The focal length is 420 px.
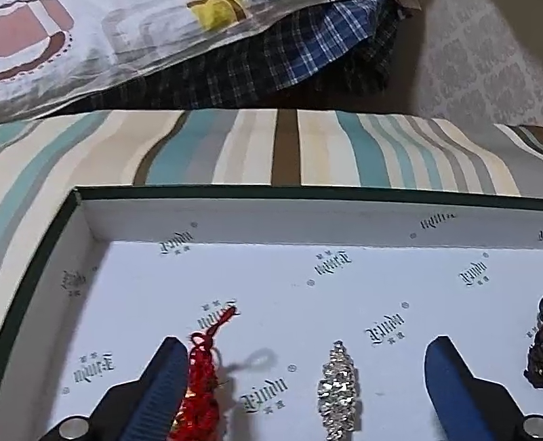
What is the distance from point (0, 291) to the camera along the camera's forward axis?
0.18 m

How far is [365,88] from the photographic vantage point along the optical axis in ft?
3.10

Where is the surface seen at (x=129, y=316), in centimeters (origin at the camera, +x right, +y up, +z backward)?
(-6.4, -4.2, -17.7)

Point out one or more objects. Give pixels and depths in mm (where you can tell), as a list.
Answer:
- shallow white-lined box (363, 226): 197 mm
- patterned quilt (3, 33): 440 mm
- red knotted cord (200, 399)

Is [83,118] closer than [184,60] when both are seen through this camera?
Yes

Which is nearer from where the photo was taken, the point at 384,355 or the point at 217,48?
the point at 384,355

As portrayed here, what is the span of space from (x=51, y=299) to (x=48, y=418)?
52mm

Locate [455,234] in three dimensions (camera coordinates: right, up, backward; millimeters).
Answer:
(93, -6, -197)

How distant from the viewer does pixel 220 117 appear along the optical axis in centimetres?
33.2

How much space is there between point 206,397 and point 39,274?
0.09m

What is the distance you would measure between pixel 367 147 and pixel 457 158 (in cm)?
6.0

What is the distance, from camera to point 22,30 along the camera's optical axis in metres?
0.45

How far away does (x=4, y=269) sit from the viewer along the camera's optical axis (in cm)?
19.4

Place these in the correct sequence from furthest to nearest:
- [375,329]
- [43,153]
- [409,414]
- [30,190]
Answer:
[43,153] > [30,190] > [375,329] > [409,414]

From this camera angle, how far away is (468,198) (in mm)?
188

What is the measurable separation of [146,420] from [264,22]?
617 millimetres

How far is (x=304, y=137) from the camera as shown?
0.917ft

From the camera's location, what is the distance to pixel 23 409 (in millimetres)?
131
